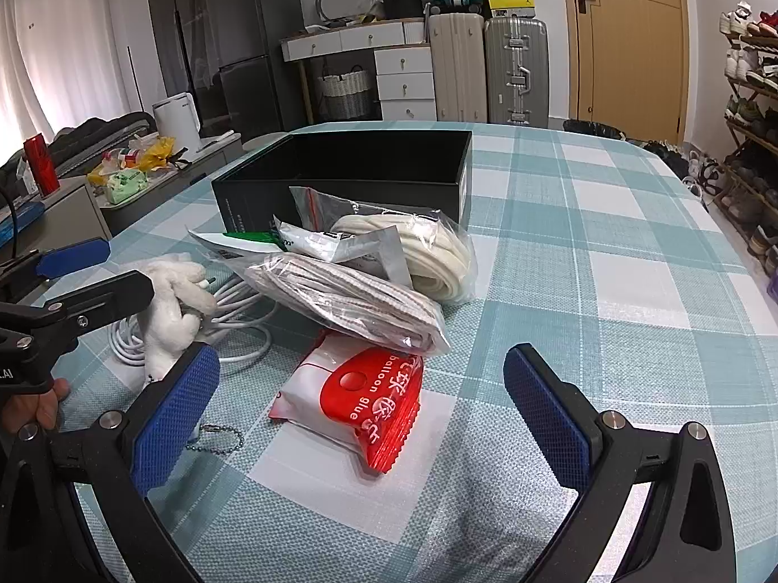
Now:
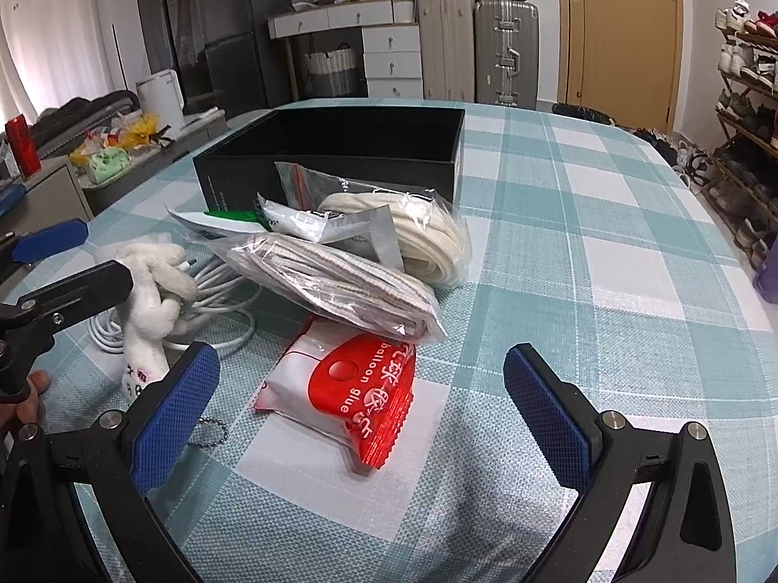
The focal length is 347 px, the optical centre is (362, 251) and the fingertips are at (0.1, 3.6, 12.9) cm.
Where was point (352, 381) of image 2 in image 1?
[361, 390]
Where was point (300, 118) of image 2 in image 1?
[313, 143]
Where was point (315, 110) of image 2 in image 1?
[327, 135]
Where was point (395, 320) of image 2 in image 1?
[402, 333]
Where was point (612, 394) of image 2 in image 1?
[616, 403]
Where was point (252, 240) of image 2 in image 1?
[269, 259]
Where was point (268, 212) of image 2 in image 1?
[284, 233]
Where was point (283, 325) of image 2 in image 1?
[298, 340]
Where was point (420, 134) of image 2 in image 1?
[427, 157]
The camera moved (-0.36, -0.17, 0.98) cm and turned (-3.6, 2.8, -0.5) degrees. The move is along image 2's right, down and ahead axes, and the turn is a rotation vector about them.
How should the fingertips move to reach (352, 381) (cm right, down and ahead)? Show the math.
In image 1: (361, 390)
Lens distortion: too large to triangulate
Estimated depth: about 13.0 cm
Right of the camera: about -0.4 cm
Down from the camera: about 5.1 cm
From the fingertips = (right, down, depth) - fingertips = (-0.4, 5.1, 13.0) - (0.1, 3.6, 12.9) = (-0.5, 1.5, 0.1) cm
Between the fingers? maybe
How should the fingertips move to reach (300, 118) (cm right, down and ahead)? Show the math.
In image 1: (313, 143)
Lens distortion: small
Corrected for the turn = (313, 143) rotated by (3.6, -2.8, 0.5) degrees = (295, 117)
Disparity in x = 295 - 300 = -5 px, too small to triangulate
Estimated depth: about 29.5 cm
Right of the camera: about -5.6 cm
Down from the camera: about -12.0 cm
From the fingertips = (right, down, depth) - fingertips = (-5.6, -12.0, 29.5) - (0.1, 3.6, 12.9) = (-5.7, -15.6, 16.6) cm
Between the fingers? no
